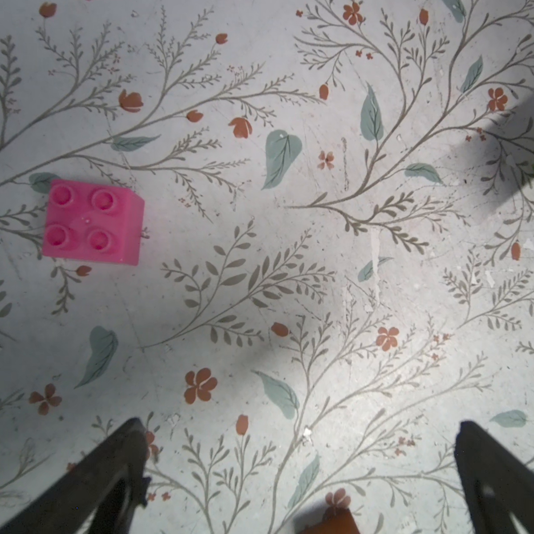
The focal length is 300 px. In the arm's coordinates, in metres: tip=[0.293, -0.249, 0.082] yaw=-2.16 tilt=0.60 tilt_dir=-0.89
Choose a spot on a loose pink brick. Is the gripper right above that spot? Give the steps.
Loose pink brick: at (93, 224)
Going straight down, the gripper lands at: (285, 381)
Offset right in the image ≈ -0.087 m
Offset up in the image ≈ 0.071 m
Image right, in the arm's axes = (cos(yaw), sin(yaw)) = (cos(-2.16), sin(-2.16)) = (-0.556, -0.831)
Image up, in the arm's axes = (-sin(yaw), cos(yaw)) = (0.831, -0.556)
Move = offset right · image right + offset up · image up = -0.087 · (-0.556, -0.831) + 0.071 · (0.831, -0.556) = (0.107, 0.033) m
Target = tip + move = (0.293, -0.249) + (0.107, 0.033) = (0.400, -0.216) m
Distance to move = √(0.107² + 0.033²) = 0.112 m
Lined up (within 0.02 m)? 0.112 ≥ 0.02, so no
